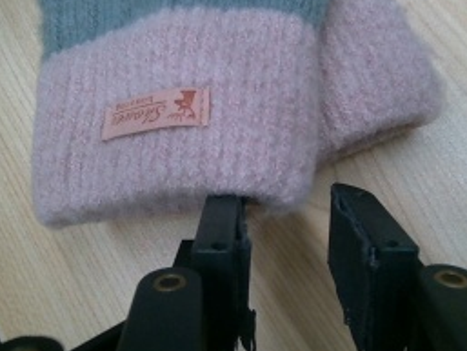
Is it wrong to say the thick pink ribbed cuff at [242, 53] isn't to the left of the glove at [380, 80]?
yes
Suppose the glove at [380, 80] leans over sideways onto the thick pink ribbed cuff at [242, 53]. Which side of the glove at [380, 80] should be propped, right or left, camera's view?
left
